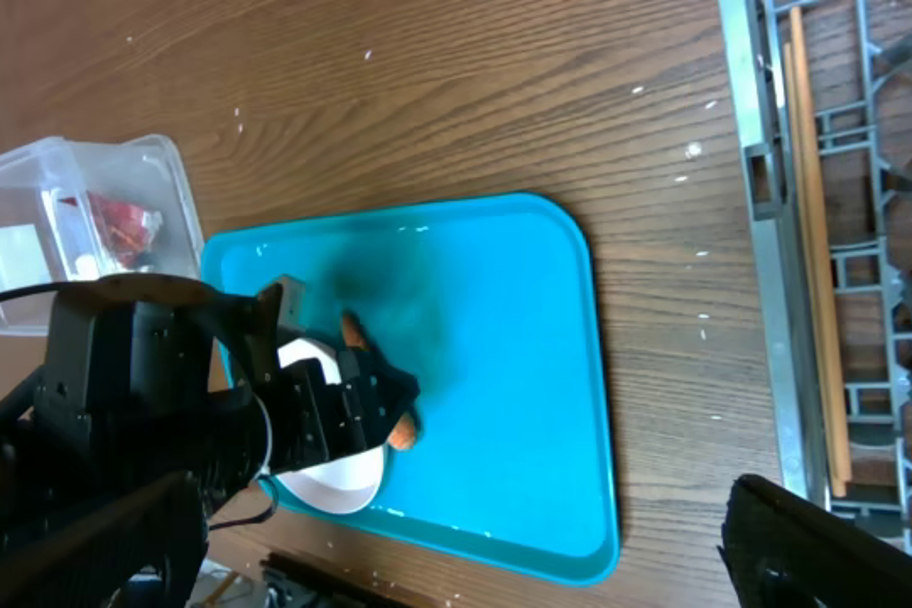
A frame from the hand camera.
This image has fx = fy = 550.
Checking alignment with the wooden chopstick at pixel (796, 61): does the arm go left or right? Right
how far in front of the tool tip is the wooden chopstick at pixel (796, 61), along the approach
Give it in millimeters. About 208 millimeters
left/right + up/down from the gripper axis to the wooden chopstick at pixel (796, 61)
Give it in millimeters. 155 millimeters right / 68 millimeters up
